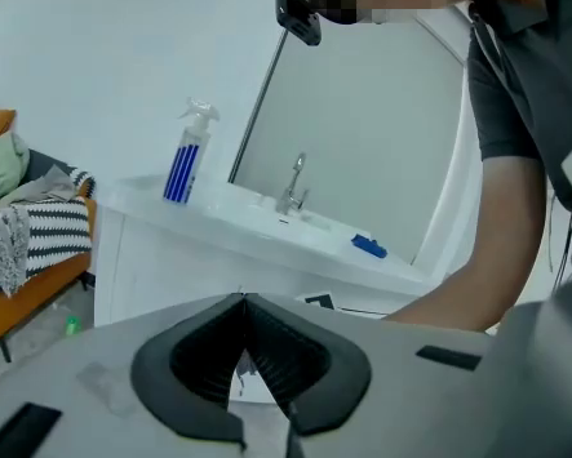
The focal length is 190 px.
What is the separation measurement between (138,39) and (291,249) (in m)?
1.100

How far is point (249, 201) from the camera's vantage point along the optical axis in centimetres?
75.6

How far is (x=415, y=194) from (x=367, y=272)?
3.800 feet

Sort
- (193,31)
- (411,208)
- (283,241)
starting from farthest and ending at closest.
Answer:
(411,208)
(193,31)
(283,241)

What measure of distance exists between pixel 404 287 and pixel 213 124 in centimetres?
89.3

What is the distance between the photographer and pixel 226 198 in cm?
69.1

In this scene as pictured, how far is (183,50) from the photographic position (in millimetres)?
551

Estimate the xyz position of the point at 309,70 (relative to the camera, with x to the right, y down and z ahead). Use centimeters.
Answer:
(17.0, -85.0, 87.3)

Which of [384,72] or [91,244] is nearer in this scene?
[91,244]

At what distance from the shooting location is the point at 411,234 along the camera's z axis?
1.428m

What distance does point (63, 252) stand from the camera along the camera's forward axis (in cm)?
43.1

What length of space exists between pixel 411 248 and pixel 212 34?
6.112ft

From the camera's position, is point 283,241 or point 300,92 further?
point 300,92

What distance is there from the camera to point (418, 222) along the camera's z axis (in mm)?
1417

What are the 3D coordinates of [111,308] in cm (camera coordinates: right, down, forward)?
(-43.0, 22.9, 36.6)

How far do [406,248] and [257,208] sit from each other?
1273 mm

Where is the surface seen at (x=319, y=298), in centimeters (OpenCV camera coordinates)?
(6.2, 12.6, 35.6)

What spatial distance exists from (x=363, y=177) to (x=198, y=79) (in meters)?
1.037

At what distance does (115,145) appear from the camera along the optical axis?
0.595 meters

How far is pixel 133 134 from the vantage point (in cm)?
60.9

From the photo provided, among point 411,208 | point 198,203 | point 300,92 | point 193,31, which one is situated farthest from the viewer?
point 411,208

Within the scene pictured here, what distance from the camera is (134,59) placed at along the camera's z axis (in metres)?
0.493

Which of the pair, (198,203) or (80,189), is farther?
(80,189)
